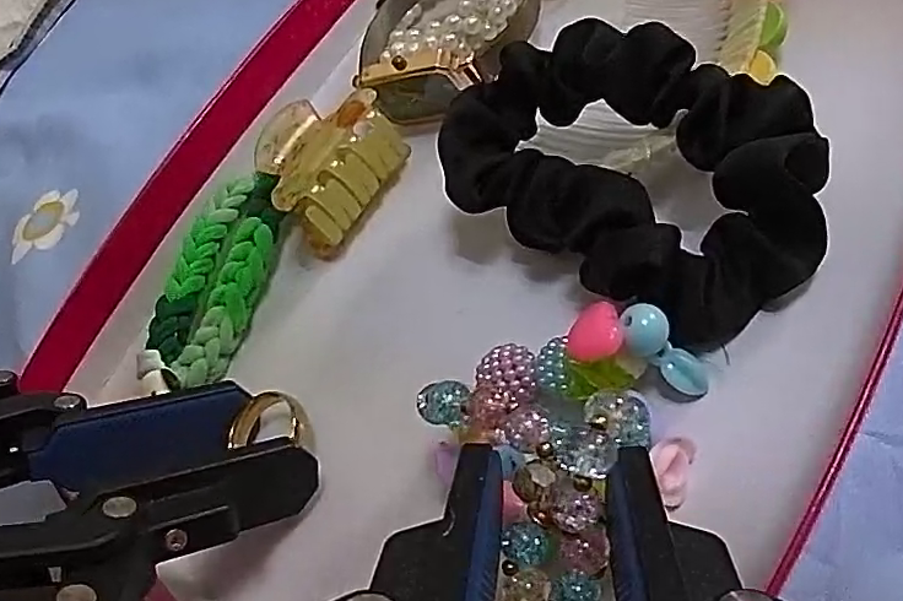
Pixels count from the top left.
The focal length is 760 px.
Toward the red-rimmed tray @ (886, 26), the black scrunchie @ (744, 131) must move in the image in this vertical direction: up.
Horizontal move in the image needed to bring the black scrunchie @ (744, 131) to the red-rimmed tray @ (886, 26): right.
